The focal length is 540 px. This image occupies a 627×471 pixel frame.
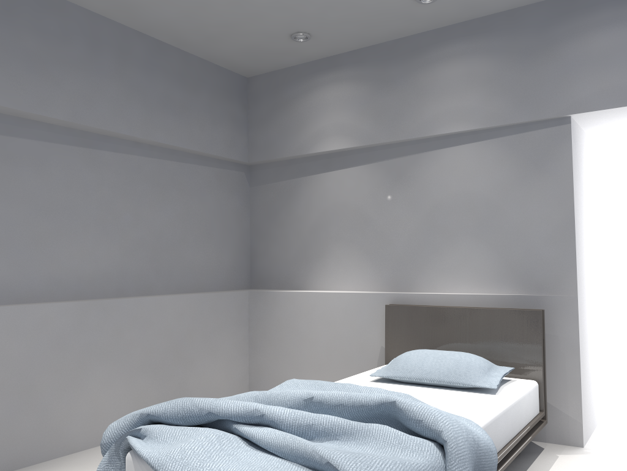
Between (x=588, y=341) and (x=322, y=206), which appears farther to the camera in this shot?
(x=322, y=206)

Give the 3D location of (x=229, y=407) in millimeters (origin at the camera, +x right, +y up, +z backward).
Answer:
(-318, -649, -2052)

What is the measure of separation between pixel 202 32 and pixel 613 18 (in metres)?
2.64

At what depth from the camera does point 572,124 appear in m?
3.37

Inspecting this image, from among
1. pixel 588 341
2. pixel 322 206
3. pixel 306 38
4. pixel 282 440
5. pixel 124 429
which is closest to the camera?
pixel 282 440

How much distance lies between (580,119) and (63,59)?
322cm

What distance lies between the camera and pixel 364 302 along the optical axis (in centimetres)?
395

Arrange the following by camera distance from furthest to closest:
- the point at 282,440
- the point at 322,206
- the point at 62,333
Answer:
the point at 322,206, the point at 62,333, the point at 282,440

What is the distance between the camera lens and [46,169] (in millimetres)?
3336

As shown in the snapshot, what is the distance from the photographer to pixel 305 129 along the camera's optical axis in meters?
4.40

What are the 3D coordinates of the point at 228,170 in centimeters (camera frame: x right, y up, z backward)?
(-73, 55, -463)

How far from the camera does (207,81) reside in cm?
434

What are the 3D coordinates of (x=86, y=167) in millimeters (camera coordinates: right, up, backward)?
(-1485, 447, -3555)

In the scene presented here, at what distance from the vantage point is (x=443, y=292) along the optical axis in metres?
3.77

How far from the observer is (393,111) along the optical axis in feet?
13.0

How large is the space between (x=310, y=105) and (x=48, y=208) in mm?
2112

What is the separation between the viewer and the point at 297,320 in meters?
4.21

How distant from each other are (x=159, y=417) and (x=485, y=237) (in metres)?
2.41

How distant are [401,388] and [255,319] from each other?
1.72 m

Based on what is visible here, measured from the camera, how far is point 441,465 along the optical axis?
71.1 inches

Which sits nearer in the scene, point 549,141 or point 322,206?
point 549,141

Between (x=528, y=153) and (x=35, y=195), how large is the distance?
3.07 metres
